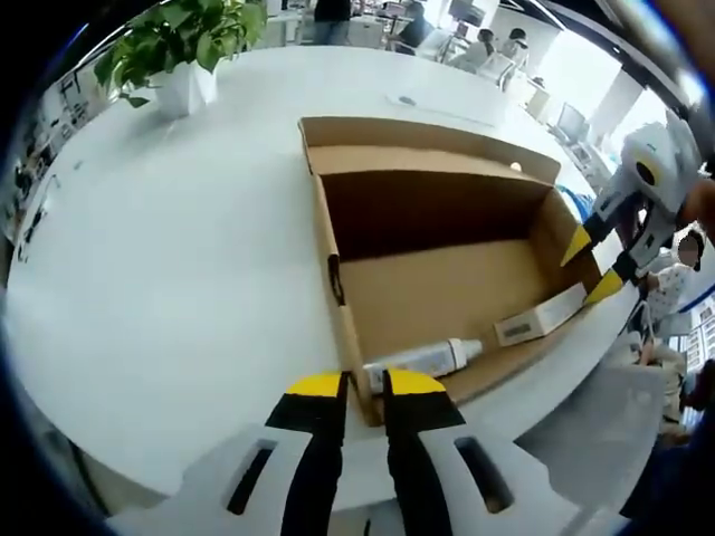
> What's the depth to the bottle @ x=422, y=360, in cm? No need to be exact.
16 centimetres.
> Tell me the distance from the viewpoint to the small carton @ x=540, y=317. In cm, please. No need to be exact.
16 centimetres.
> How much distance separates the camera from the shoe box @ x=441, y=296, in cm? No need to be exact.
22 centimetres.
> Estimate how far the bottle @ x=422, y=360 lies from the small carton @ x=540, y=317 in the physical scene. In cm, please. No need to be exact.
11 centimetres.
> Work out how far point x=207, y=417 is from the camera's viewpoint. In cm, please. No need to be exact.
13 centimetres.
